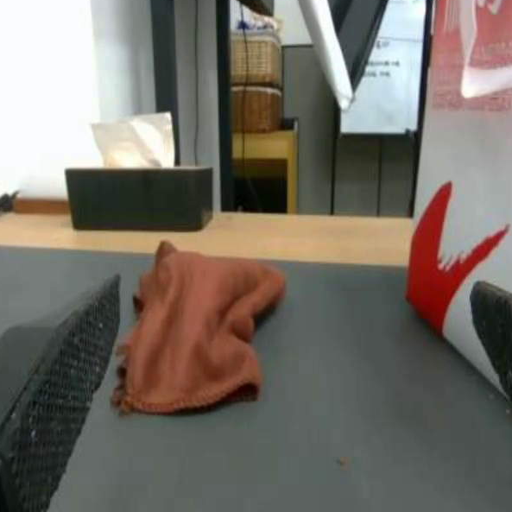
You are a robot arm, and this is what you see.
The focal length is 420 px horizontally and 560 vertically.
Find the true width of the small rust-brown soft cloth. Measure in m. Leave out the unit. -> 0.089
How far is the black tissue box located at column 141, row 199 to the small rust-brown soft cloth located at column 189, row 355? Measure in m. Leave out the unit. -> 0.446
